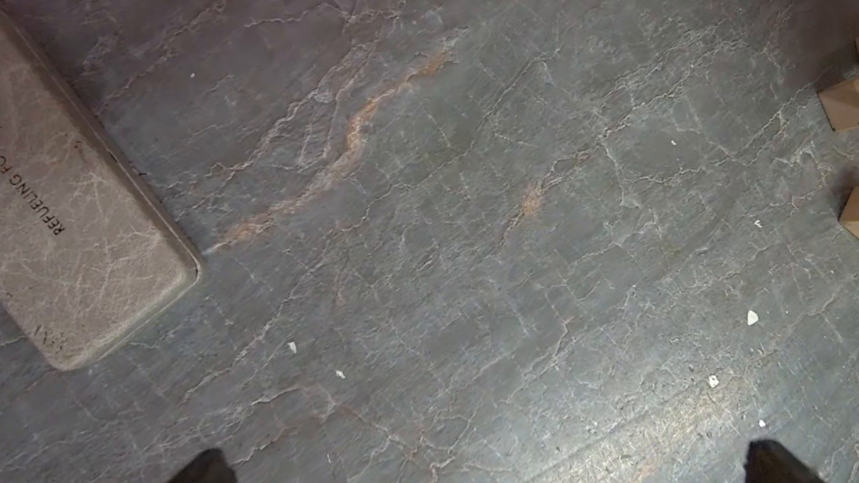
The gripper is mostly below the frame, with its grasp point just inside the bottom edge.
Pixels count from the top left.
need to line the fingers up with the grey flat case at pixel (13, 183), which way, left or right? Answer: Left, that's it.
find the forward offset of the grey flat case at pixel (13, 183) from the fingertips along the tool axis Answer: Roughly 5.6in.
